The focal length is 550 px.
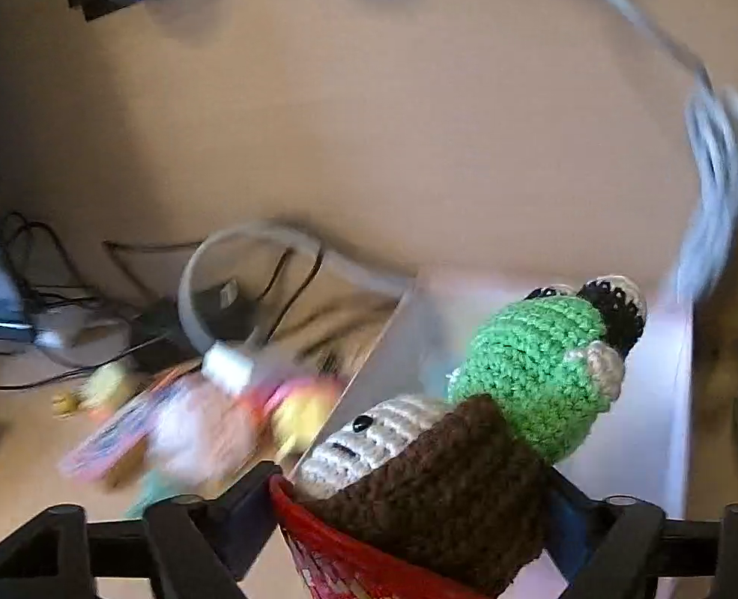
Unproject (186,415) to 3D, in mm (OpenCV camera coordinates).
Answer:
(-123, 76, 359)

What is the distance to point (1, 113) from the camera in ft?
1.529

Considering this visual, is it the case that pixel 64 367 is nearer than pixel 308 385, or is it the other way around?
pixel 308 385

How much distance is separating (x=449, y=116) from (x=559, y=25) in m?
0.096

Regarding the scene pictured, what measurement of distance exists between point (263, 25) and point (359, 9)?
71 mm

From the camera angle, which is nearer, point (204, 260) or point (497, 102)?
point (497, 102)

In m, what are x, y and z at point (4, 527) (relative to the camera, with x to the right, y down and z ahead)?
(-0.286, 0.169, 0.343)

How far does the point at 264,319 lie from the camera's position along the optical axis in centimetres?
49.6

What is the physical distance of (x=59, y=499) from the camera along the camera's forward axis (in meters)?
0.362

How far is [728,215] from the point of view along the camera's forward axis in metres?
0.287

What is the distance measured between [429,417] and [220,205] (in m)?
0.376

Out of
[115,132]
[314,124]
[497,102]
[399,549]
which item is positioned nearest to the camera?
[399,549]

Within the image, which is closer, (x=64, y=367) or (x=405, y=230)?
(x=405, y=230)

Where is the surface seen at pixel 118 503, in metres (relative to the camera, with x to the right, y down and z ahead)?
(-0.180, 0.141, 0.353)

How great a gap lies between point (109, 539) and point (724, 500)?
1.091ft

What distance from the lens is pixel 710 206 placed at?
298 millimetres

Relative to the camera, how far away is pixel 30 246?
54.9 cm

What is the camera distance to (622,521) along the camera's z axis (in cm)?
8.1

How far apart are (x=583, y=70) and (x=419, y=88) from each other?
106 mm

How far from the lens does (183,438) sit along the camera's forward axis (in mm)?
351

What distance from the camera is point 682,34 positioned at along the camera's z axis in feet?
0.887

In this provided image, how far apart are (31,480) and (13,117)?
0.351 metres

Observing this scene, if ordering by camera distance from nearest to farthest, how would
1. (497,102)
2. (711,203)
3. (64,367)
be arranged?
(711,203)
(497,102)
(64,367)
